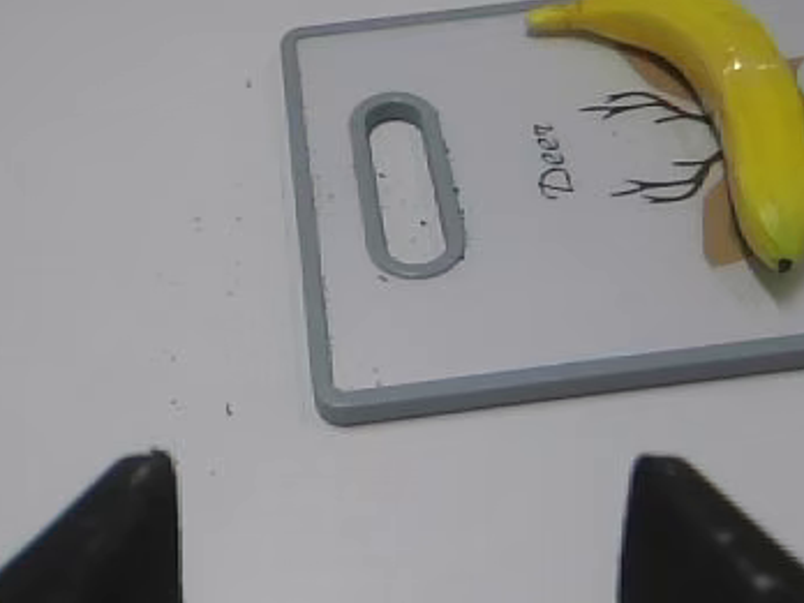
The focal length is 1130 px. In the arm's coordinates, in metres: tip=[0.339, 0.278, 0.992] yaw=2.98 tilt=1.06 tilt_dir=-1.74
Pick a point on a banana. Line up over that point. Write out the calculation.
Banana: pixel (678, 19)
Where the gripper would land: below the picture
Error right in the picture ≈ 0.130 m
Error up in the picture ≈ 0.352 m
Picture right, in the arm's axes = (cos(yaw), sin(yaw)) = (cos(2.98), sin(2.98)) = (-0.987, 0.161)
Picture up, in the arm's axes = (-sin(yaw), cos(yaw)) = (-0.161, -0.987)
Move = error right × picture right + error up × picture up = 0.130 × (-0.987, 0.161) + 0.352 × (-0.161, -0.987) = (-0.185, -0.326) m
Goal = tip + move = (0.339, 0.278) + (-0.185, -0.326) = (0.154, -0.048) m
Length of the move = √((-0.185)² + (-0.326)²) = 0.375 m
Lined up to begin with (within 0.02 m)? 0.375 ≥ 0.02, so no
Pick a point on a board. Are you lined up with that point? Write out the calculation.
Board: pixel (534, 243)
Where the gripper would land: below the picture
Error right in the picture ≈ 0.063 m
Error up in the picture ≈ 0.247 m
Picture right, in the arm's axes = (cos(yaw), sin(yaw)) = (cos(2.98), sin(2.98)) = (-0.987, 0.161)
Picture up, in the arm's axes = (-sin(yaw), cos(yaw)) = (-0.161, -0.987)
Move = error right × picture right + error up × picture up = 0.063 × (-0.987, 0.161) + 0.247 × (-0.161, -0.987) = (-0.102, -0.234) m
Goal = tip + move = (0.339, 0.278) + (-0.102, -0.234) = (0.237, 0.044) m
Length of the move = √((-0.102)² + (-0.234)²) = 0.255 m
Lined up (within 0.02 m)? 0.255 ≥ 0.02, so no
